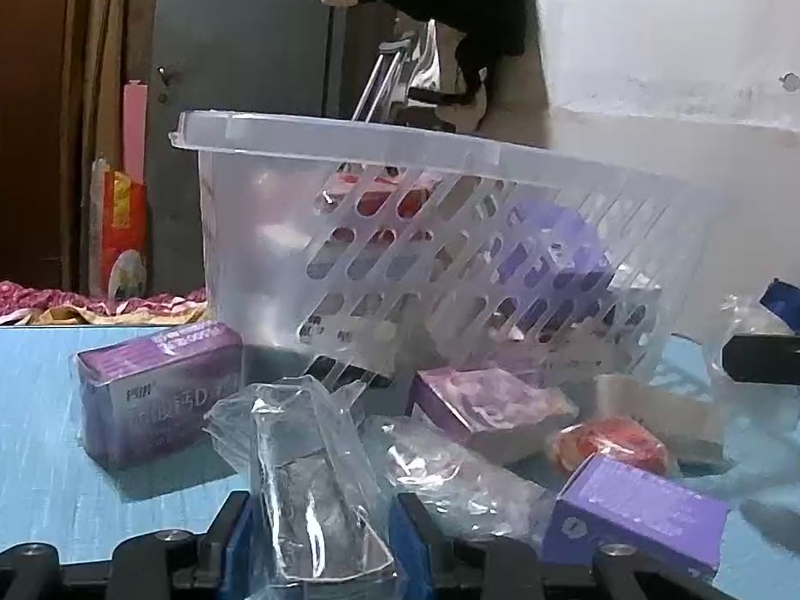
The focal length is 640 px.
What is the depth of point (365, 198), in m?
0.235
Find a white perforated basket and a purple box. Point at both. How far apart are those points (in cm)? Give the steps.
White perforated basket: pixel (363, 244), depth ≈ 24.6 cm
Purple box: pixel (149, 390), depth ≈ 22.8 cm
Gap across the image ≈ 9.7 cm
Depth gap = 24.6 − 22.8 = 1.8 cm
Distance = √(gap across the image² + depth gap²) = √(9.7² + 1.8²) = 9.9 cm
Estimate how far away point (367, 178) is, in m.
0.230
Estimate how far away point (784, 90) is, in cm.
66.0
